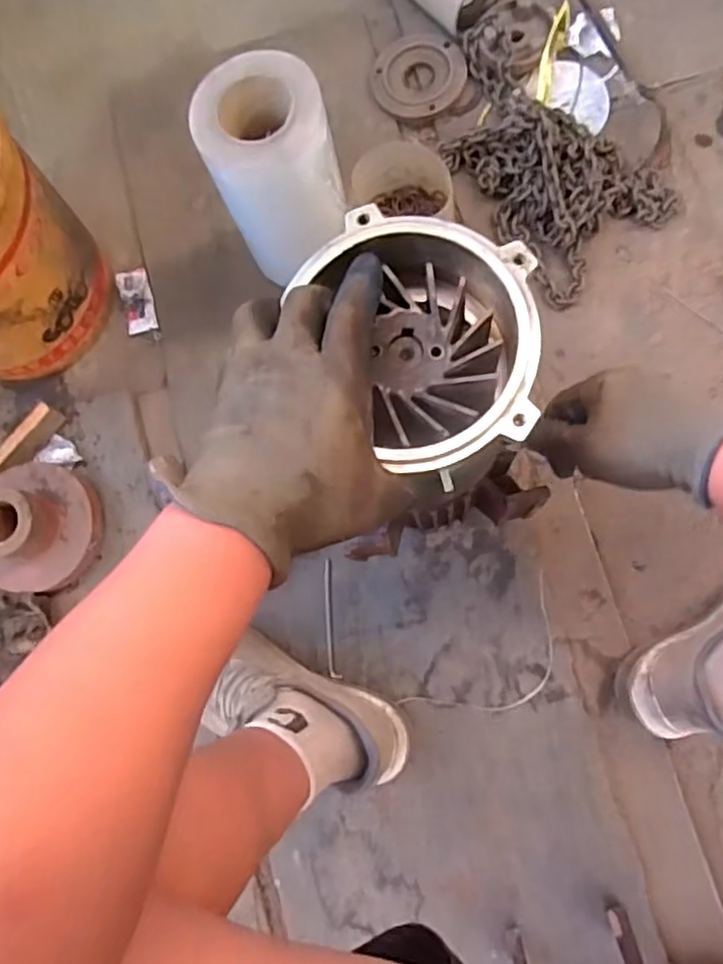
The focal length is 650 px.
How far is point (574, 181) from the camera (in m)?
0.830
